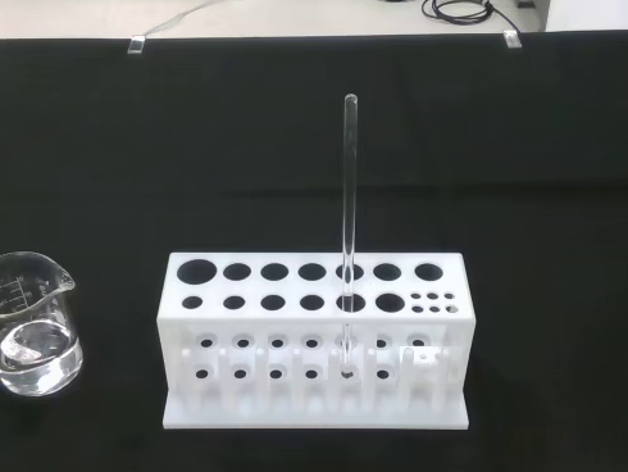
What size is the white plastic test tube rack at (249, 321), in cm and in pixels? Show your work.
Real size ≈ 22.7 cm
Edges: (160, 340), (471, 340)
Size in the image = 471 - 160 = 311 px
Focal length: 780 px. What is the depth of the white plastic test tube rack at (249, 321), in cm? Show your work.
Depth = focal length · real size / size in the image = 780 · 22.7 / 311 = 56.9 cm
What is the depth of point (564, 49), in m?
1.035
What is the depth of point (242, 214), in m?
0.783
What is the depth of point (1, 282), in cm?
59.8
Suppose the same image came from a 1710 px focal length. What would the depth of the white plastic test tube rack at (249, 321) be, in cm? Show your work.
Depth = focal length · real size / size in the image = 1710 · 22.7 / 311 = 124.8 cm
